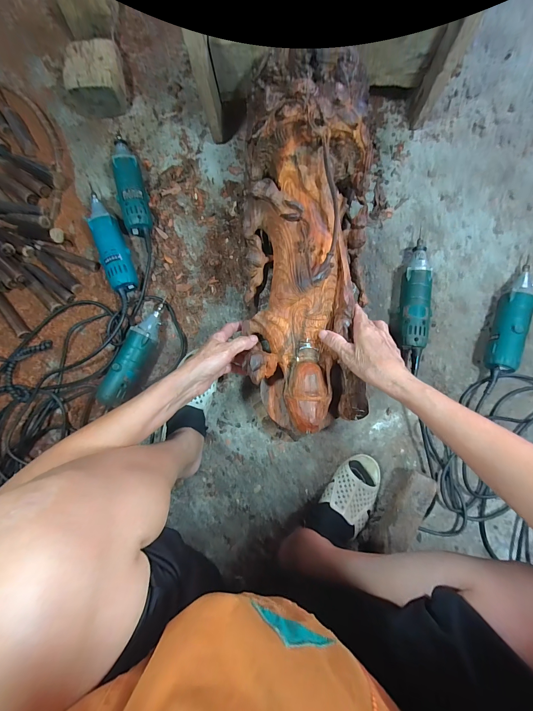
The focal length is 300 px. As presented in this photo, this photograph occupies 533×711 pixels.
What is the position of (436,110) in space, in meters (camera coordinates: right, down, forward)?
(0.356, -0.515, 0.630)

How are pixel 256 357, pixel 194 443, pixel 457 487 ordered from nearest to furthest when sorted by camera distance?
pixel 256 357, pixel 194 443, pixel 457 487

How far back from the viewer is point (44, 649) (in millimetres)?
143

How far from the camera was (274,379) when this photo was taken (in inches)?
20.49

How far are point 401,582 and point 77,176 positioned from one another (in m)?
0.878

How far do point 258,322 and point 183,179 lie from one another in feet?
1.285

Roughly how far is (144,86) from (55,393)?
2.271 ft

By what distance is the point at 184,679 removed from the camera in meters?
0.181

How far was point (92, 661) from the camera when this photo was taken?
0.166 meters

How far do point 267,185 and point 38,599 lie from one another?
495mm

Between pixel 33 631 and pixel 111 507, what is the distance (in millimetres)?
70

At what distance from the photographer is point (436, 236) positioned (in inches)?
23.81

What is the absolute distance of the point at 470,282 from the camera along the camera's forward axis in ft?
1.946

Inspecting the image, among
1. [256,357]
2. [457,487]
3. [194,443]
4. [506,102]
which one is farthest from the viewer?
[506,102]

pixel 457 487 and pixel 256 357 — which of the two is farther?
pixel 457 487

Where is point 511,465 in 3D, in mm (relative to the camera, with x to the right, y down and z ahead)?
(213, 96, 261)

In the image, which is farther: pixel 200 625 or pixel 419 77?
pixel 419 77

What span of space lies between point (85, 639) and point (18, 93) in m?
0.979

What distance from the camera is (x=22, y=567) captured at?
5.87 inches

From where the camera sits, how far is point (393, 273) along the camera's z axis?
0.601m

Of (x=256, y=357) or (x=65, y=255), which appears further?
(x=65, y=255)

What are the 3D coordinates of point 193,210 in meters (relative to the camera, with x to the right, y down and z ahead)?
(-0.153, -0.306, 0.632)

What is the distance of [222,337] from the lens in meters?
0.452
